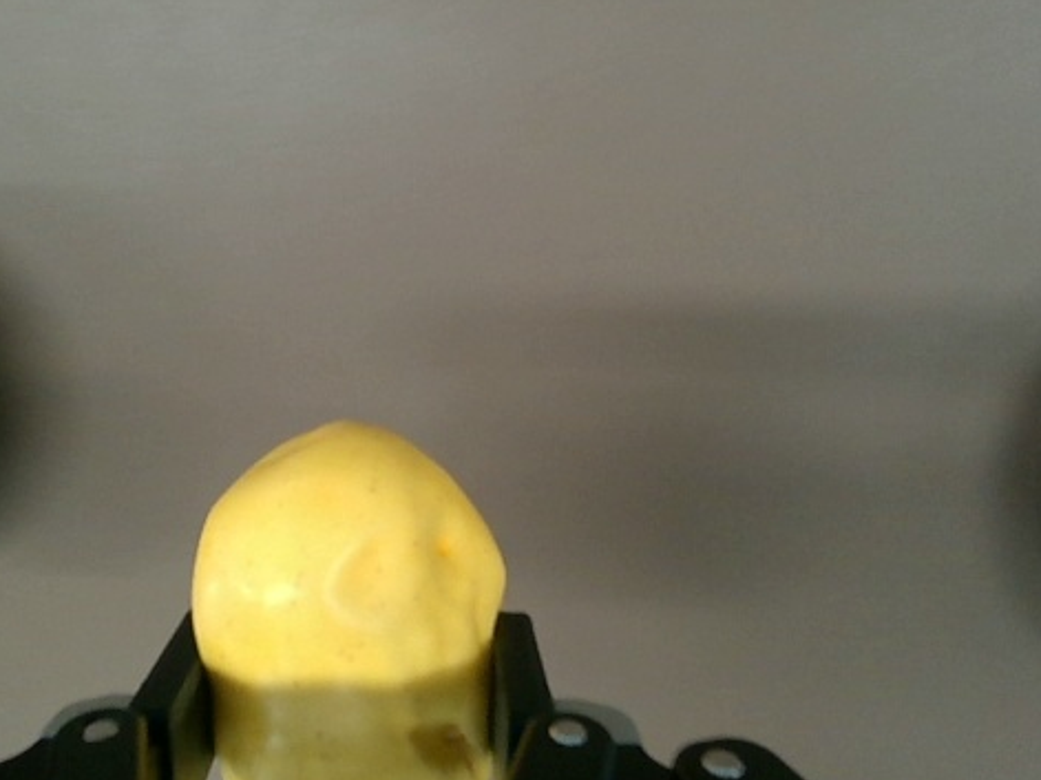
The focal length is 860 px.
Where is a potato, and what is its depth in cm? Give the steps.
Position in the image: (350, 644)
Endpoints: (197, 648), (491, 648)
Span in the image = 491 - 197 = 294 px
Real span ≈ 4.9 cm
Distance = focal length × real span / span in the image = 860 × 4.9 / 294 = 14.3 cm
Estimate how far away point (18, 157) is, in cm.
35.3
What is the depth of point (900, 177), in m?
0.320
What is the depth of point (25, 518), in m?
0.389
